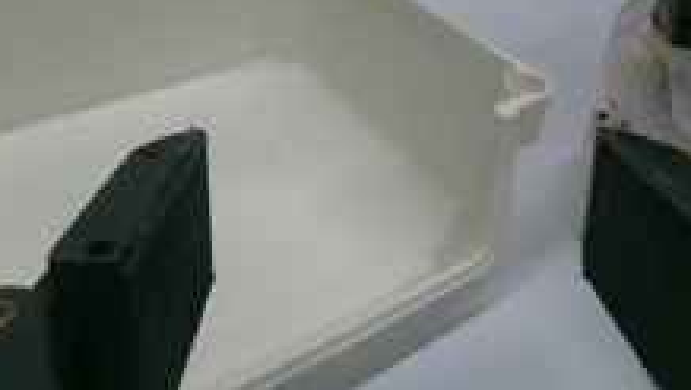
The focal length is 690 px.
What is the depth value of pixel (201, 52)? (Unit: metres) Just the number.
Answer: 0.374
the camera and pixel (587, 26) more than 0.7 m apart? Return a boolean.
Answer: false
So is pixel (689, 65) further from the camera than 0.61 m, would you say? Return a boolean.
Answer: false
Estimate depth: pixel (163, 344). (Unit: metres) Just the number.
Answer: 0.081
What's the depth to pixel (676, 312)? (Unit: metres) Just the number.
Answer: 0.082
